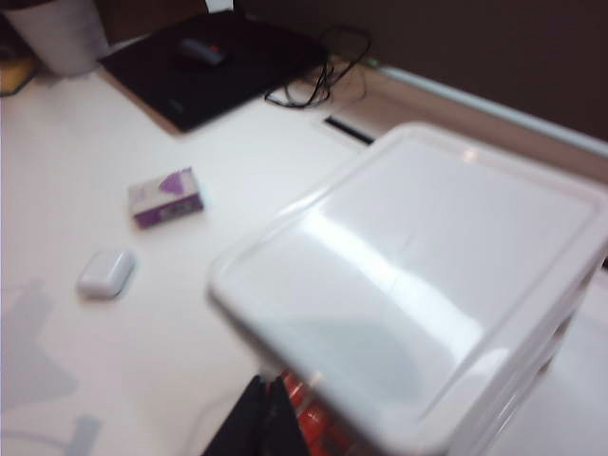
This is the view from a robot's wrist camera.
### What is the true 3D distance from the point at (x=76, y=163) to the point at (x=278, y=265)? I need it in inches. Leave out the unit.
20.4

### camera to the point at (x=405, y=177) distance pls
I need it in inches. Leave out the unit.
9.3

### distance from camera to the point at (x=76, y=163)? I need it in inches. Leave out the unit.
23.9

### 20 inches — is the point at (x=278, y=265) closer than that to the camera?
yes

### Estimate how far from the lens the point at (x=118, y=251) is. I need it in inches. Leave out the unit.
17.2

